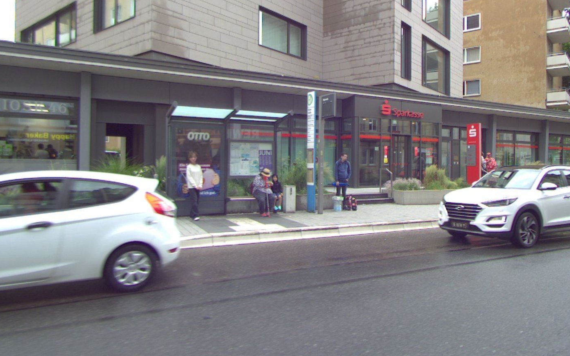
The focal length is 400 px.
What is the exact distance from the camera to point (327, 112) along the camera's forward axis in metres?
11.2

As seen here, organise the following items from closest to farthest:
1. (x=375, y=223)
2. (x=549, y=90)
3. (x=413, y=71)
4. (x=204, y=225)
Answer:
(x=204, y=225)
(x=375, y=223)
(x=413, y=71)
(x=549, y=90)

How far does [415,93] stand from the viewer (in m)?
18.6

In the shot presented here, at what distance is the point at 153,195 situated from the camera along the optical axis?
17.6 ft

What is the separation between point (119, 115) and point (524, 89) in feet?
97.8

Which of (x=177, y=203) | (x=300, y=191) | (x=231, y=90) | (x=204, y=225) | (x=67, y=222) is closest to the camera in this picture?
(x=67, y=222)

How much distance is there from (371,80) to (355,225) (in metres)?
12.1

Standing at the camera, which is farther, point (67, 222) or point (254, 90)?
point (254, 90)

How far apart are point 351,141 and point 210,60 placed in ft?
22.1

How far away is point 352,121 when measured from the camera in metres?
17.2

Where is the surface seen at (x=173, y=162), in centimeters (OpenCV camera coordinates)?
(-283, -40, 1051)

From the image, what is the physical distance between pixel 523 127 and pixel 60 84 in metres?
24.4

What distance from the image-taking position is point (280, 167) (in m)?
12.6

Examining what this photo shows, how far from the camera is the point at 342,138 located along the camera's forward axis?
18.3m

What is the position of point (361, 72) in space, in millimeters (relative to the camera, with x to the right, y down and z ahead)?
(3947, -5213, 20317)

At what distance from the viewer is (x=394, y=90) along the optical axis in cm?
1815

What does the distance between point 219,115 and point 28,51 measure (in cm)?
606

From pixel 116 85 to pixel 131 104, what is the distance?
0.92m

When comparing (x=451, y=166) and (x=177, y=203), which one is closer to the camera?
(x=177, y=203)

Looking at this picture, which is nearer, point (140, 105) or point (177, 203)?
point (177, 203)

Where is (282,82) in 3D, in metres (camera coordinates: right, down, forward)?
(-0.07, -3.59, 15.61)

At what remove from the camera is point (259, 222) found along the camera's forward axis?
9604 mm

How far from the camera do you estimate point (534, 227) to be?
7834 millimetres
